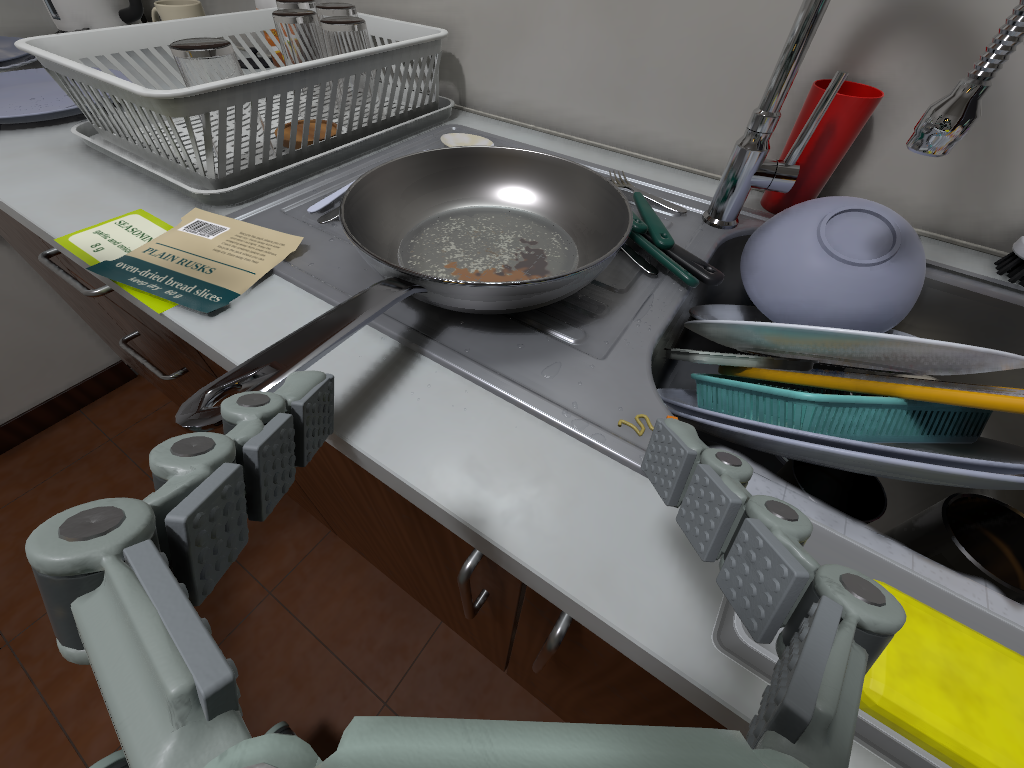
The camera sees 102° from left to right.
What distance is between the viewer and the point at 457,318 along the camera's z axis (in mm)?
367

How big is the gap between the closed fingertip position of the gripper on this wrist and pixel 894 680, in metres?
0.20

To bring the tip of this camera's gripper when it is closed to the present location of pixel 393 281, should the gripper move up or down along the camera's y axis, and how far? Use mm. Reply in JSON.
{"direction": "up", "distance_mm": 92}

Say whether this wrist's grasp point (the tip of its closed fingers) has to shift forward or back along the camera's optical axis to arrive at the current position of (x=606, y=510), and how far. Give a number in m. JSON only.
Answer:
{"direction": "forward", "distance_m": 0.106}

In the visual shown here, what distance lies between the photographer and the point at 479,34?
0.64 meters

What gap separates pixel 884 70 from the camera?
1.438 ft

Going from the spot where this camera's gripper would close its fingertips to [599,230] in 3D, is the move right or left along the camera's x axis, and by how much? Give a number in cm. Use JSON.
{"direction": "right", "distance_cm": 9.6}

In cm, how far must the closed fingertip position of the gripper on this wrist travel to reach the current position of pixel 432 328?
22.7

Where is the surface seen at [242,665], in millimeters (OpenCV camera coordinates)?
(-598, 625, 913)

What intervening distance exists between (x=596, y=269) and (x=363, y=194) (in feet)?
0.81

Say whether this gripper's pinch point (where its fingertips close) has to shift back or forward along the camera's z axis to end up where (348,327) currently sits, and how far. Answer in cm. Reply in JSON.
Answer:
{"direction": "forward", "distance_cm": 11.3}

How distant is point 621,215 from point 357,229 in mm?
252

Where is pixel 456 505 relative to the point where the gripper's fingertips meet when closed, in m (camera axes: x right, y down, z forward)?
(-0.029, 0.060, 0.105)

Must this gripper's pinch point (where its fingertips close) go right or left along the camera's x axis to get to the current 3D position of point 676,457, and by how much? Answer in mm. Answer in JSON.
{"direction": "right", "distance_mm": 59}

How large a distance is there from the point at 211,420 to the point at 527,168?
423 mm

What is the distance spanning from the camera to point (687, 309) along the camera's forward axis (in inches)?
18.57

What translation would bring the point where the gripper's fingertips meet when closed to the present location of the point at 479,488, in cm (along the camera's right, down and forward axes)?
(-1.6, 5.2, 11.3)

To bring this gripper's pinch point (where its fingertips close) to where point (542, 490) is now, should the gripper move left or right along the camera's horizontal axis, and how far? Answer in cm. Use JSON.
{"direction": "right", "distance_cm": 2.4}

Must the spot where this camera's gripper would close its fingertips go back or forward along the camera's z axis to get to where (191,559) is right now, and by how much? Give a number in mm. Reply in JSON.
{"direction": "back", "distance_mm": 73}

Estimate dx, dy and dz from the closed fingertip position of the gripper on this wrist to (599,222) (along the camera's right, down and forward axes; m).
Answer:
(0.097, -0.185, 0.286)
